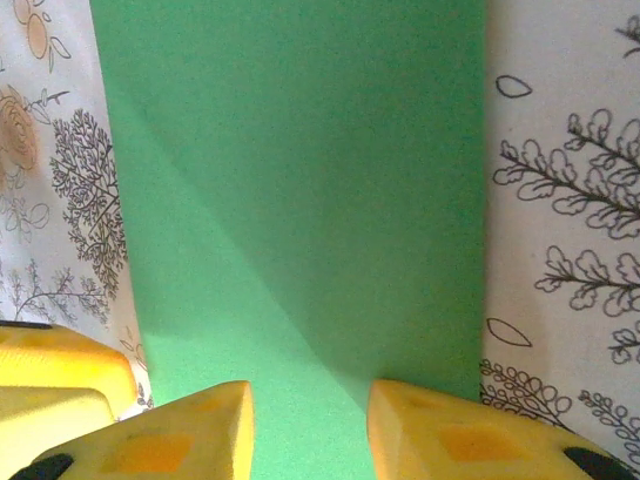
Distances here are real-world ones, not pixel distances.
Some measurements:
Tell me the distance between pixel [95, 371] and pixel [386, 178].
Answer:
10.4cm
Find which of pixel [386, 178] and pixel [157, 293] lies farther from the camera.
Answer:
pixel [157, 293]
Measure how far pixel [356, 196] and pixel [336, 247] are from each other.
Answer:
1.1cm
Which is closest to the camera between pixel [356, 196] and pixel [116, 357]?
Answer:
pixel [356, 196]
